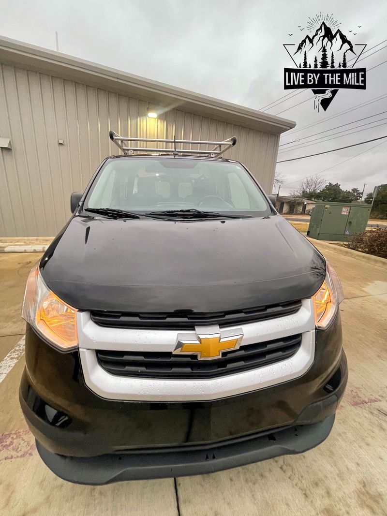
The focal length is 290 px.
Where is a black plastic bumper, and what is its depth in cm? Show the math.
Position in the image: (169, 420)
Opposite edges: (24, 415), (339, 400)
Size in the image = sqrt((339 - 24)^2 + (415 - 400)^2) = 315 px
True size: about 161.0 cm
Depth = focal length * true size / size in the image = 290 * 161.0 / 315 = 148.2 cm
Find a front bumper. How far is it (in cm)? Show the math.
Position in the image: (186, 456)
Opposite edges: (54, 472), (327, 435)
Size in the image = sqrt((327 - 54)^2 + (472 - 435)^2) = 275 px
True size: about 143.2 cm
Depth = focal length * true size / size in the image = 290 * 143.2 / 275 = 151.0 cm
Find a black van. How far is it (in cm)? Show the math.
Position in the image: (177, 325)
Opposite edges: (136, 477), (231, 139)
Size in the image = sqrt((231 - 136)^2 + (477 - 139)^2) = 351 px
True size: about 188.0 cm
Depth = focal length * true size / size in the image = 290 * 188.0 / 351 = 155.3 cm
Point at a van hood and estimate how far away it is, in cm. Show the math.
Position in the image: (180, 264)
Opposite edges: (40, 264), (325, 264)
Size in the image = 325 - 40 = 285 px
True size: about 167.2 cm
Depth = focal length * true size / size in the image = 290 * 167.2 / 285 = 170.1 cm
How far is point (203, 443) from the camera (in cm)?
153.6
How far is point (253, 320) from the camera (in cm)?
157.9
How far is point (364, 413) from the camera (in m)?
2.492
